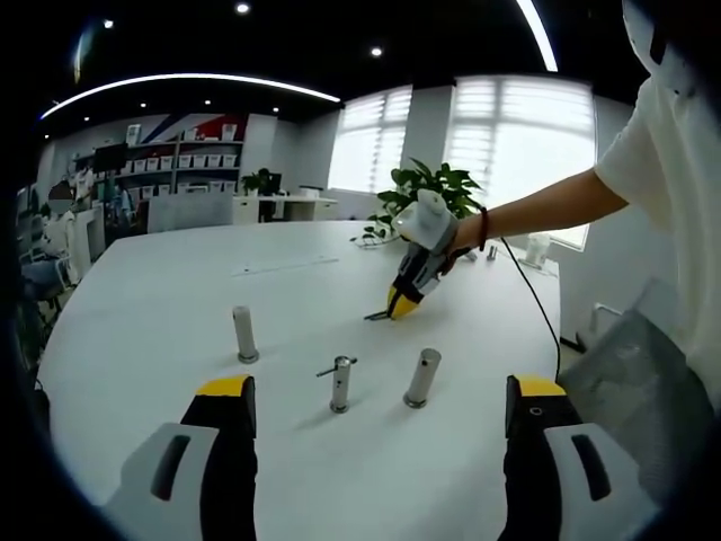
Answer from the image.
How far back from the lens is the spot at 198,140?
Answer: 326.7 centimeters
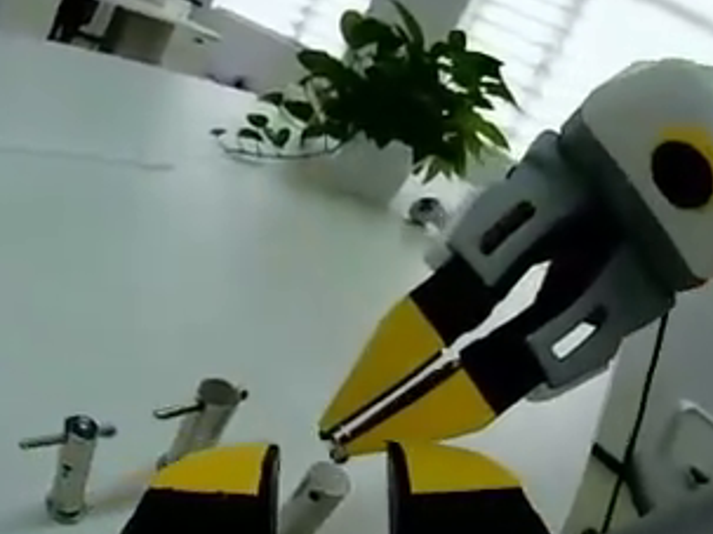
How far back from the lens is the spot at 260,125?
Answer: 76.2 centimeters
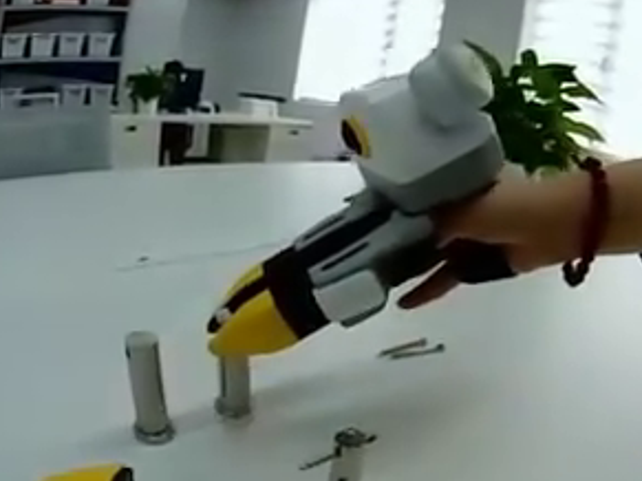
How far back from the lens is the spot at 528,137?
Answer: 78.8 centimeters
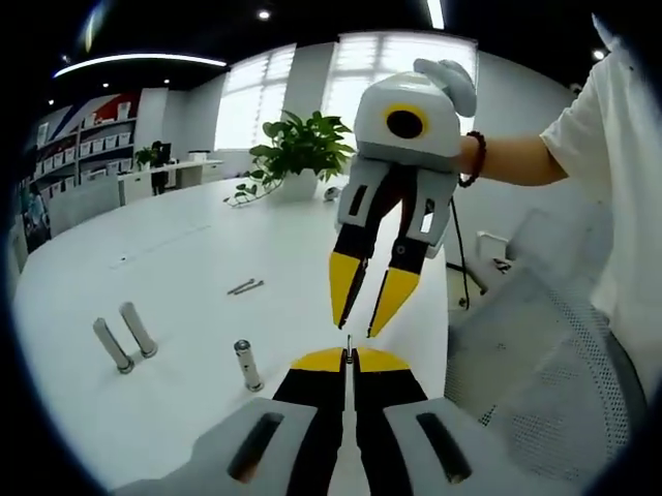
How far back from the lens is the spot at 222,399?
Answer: 14.4 centimeters
